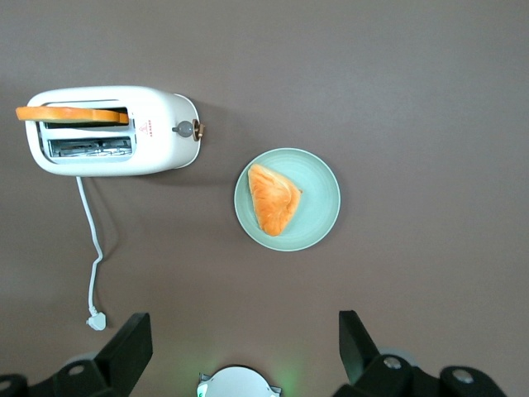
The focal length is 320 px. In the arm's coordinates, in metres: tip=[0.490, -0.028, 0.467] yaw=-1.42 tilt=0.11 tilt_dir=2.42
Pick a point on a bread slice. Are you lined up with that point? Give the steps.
Bread slice: at (276, 196)
Going straight down, the gripper lands at: (283, 181)
Offset right in the picture: about -0.013 m
Offset up in the picture: about -0.025 m
Picture right, in the arm's axes = (cos(yaw), sin(yaw)) = (cos(-1.42), sin(-1.42)) = (0.150, -0.989)
Picture up, in the arm's axes = (-sin(yaw), cos(yaw)) = (0.989, 0.150)
Move = offset right * picture right + offset up * picture up = -0.013 * (0.150, -0.989) + (-0.025) * (0.989, 0.150) = (-0.027, 0.009) m
Goal = tip + move = (0.490, -0.028) + (-0.027, 0.009) = (0.463, -0.019) m
Distance to move = sqrt((-0.027)^2 + 0.009^2) = 0.028 m
Lined up (within 0.02 m)? 0.028 >= 0.02, so no
